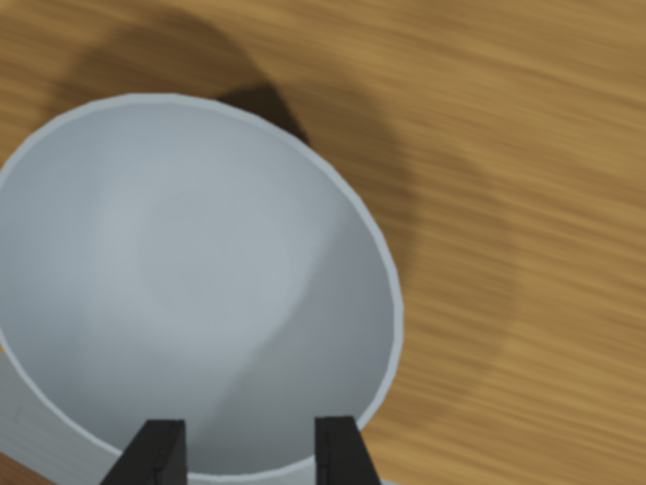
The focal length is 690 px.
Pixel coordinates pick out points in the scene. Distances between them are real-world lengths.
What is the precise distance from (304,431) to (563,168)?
0.14 metres

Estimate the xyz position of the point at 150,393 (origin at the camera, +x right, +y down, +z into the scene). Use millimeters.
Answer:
(-77, 67, 304)

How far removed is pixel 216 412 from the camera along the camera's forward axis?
0.30 meters

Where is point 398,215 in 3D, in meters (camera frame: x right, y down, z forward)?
(0.029, -0.011, 0.273)

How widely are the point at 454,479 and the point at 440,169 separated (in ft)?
0.50

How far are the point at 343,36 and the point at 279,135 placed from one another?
0.05 meters

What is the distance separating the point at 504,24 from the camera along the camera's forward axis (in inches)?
9.35

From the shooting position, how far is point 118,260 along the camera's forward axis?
29.6 centimetres

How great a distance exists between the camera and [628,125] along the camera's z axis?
0.807 feet

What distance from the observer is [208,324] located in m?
0.30

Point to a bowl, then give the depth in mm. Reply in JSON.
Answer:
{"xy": [190, 282], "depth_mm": 296}

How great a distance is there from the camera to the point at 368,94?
254 mm

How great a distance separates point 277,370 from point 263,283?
3.9 centimetres

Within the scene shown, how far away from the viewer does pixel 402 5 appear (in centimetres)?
23.9

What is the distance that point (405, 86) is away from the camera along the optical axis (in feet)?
0.82
